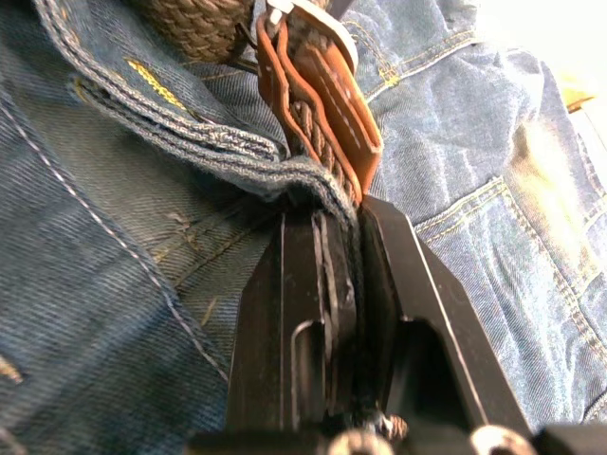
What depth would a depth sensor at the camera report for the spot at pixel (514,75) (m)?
The scene depth at the spot at pixel (514,75) is 0.272 m.
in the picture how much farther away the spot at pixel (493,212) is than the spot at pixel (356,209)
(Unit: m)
Along the depth axis, the spot at pixel (493,212) lies beyond the spot at pixel (356,209) by 0.130 m.
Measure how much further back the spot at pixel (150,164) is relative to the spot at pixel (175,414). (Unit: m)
Behind the spot at pixel (175,414), at a greater camera distance, sits the spot at pixel (150,164), by 0.020 m.
